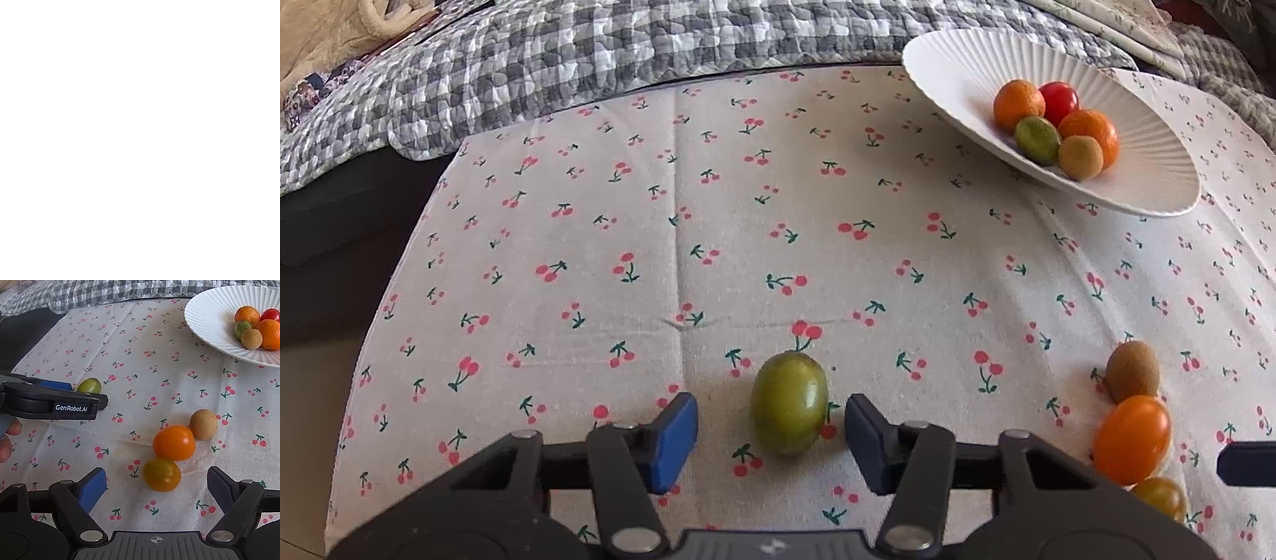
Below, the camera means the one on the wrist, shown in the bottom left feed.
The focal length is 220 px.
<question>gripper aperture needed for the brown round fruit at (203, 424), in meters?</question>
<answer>~0.027 meters</answer>
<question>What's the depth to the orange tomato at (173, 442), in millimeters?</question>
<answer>~188 millimeters</answer>
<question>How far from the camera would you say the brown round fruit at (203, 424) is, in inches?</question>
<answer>~7.9 inches</answer>
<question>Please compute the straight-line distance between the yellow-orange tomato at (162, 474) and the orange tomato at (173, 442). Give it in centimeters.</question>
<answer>~2.9 centimeters</answer>
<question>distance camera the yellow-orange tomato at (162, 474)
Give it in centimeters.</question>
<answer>~17.5 centimeters</answer>
